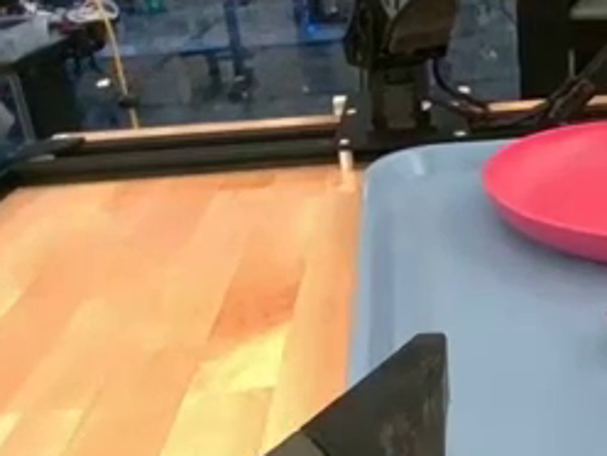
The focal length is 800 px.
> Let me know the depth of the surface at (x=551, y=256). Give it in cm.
About 51.2 centimeters from the camera.
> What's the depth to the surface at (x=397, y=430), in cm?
It's about 7.6 centimeters away.
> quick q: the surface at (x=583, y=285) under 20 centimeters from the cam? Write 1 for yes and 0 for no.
0
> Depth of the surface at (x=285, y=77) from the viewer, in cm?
About 365.0 centimeters from the camera.
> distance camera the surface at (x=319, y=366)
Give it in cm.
Roughly 43.4 centimeters from the viewpoint.
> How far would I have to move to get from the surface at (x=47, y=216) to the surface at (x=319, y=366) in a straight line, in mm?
~373 millimeters
